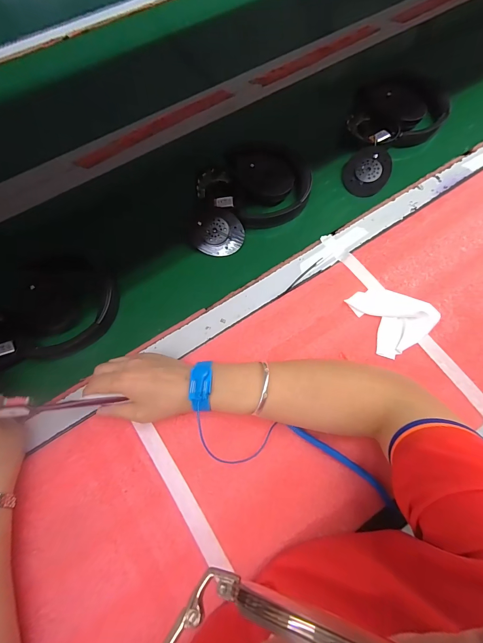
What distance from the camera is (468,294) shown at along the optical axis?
1.357ft

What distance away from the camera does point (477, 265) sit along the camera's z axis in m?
0.430

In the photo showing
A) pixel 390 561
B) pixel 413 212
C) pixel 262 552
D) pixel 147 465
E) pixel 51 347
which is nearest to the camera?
pixel 390 561

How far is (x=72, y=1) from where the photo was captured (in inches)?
30.14

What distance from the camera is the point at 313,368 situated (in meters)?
0.322

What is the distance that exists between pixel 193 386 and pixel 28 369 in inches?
9.08

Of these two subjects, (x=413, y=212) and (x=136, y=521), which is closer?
(x=136, y=521)

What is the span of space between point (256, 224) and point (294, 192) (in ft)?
0.272

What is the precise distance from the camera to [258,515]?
1.073ft

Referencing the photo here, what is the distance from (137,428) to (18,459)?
0.448 ft

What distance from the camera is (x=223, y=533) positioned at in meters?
0.322

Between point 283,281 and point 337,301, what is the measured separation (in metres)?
0.079

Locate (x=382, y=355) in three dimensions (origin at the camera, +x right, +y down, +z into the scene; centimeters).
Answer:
(18.1, 4.3, 38.4)

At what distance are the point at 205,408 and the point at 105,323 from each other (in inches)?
7.52

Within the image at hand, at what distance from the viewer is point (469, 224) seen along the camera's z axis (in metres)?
0.451

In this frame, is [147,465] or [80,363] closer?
[147,465]

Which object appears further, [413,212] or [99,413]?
[413,212]

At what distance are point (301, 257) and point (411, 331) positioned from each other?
17.9 centimetres

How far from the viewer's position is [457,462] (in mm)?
228

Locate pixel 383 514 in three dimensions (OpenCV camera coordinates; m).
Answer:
(0.152, 0.207, 0.322)

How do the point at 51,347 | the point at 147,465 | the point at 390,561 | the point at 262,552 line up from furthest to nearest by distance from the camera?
the point at 51,347 → the point at 147,465 → the point at 262,552 → the point at 390,561

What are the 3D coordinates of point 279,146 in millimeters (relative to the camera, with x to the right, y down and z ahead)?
(94, -438, 750)

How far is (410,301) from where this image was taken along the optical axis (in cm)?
40.5
